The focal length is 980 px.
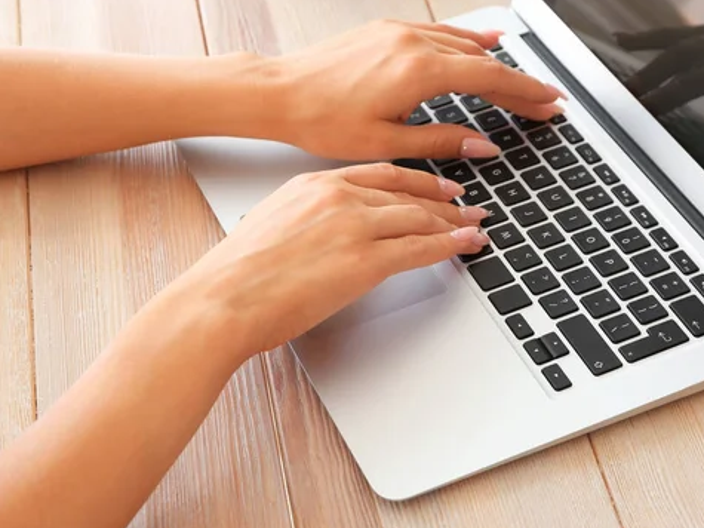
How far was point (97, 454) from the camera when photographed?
0.62 m

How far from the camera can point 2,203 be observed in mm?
818

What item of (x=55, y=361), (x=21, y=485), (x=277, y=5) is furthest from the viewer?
(x=277, y=5)

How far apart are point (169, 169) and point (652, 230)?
16.0 inches

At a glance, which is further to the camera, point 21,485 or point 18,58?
point 18,58

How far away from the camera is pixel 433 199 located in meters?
0.79

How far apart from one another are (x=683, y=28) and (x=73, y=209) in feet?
1.69

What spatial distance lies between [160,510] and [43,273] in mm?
229

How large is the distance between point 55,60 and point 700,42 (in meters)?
0.52

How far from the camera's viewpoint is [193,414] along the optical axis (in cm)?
65

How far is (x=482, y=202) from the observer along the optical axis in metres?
0.80

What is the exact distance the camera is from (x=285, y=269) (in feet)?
2.30

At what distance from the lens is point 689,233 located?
764 mm

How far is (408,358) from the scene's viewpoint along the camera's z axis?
0.70 m

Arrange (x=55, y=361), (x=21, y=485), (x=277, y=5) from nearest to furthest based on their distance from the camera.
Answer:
1. (x=21, y=485)
2. (x=55, y=361)
3. (x=277, y=5)

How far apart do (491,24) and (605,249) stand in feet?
0.97

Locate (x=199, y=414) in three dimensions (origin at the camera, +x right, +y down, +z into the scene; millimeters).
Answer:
(-102, 100, 654)

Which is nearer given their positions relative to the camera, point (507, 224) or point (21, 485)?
point (21, 485)

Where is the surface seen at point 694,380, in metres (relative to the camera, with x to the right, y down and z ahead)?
(0.24, 0.08, 0.69)

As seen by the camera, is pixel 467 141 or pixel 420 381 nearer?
pixel 420 381

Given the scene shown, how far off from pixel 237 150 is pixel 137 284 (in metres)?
0.16

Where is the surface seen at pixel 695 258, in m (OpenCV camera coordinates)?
(0.27, 0.00, 0.75)

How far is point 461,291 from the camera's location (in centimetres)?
75
